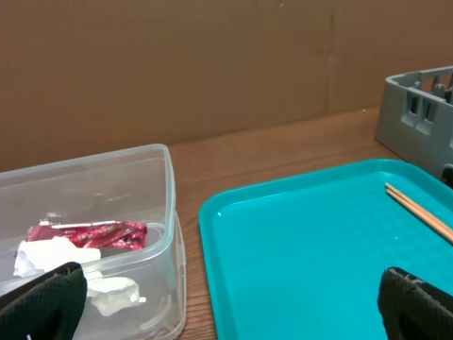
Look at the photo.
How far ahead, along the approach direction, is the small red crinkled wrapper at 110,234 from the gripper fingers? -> It's 19.4 cm.
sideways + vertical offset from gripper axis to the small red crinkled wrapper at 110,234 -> Shift 13.2 cm to the left and 13.4 cm down.
